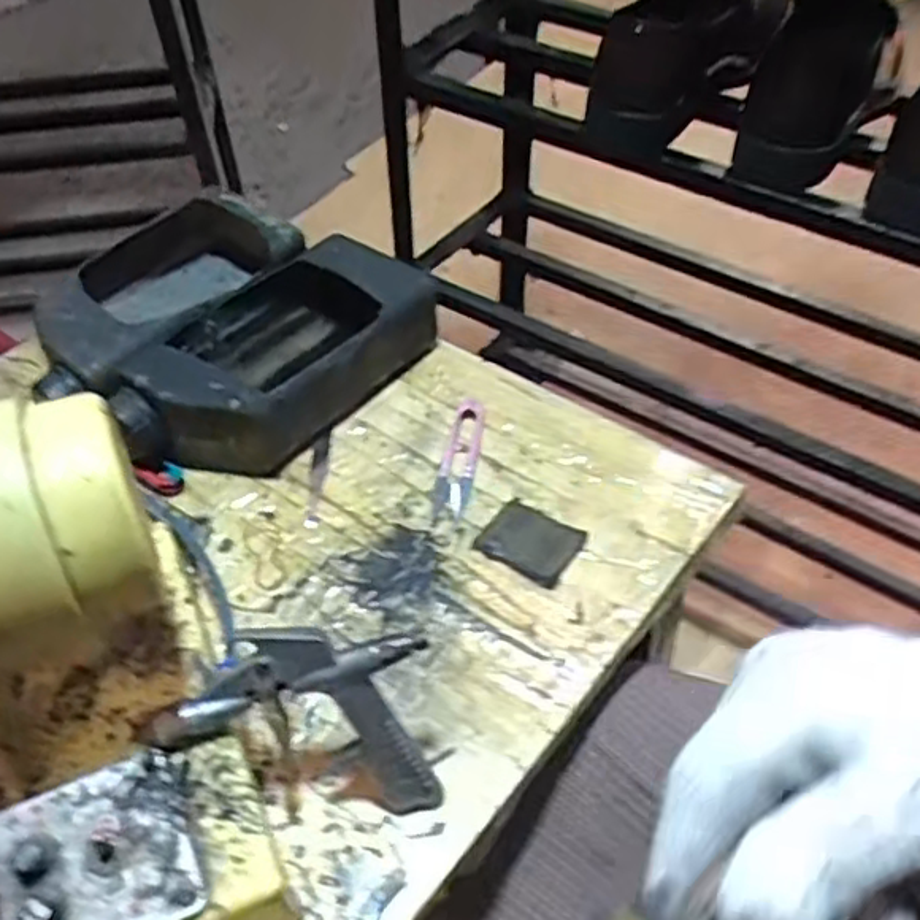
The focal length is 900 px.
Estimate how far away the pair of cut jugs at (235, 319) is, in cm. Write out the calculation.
Endpoints: (35, 329), (435, 329)
Physical size ≈ 28.8 cm
Size in pixels = 435 − 35 = 400 px
Depth = focal length × physical size ÷ size in pixels = 900 × 28.8 ÷ 400 = 64.8 cm
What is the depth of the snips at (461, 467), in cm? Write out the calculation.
Endpoints: (467, 400), (436, 519)
Physical size ≈ 8.2 cm
Size in pixels = √((467 − 436)² + (519 − 400)²) = 123 px
Depth = focal length × physical size ÷ size in pixels = 900 × 8.2 ÷ 123 = 60.0 cm
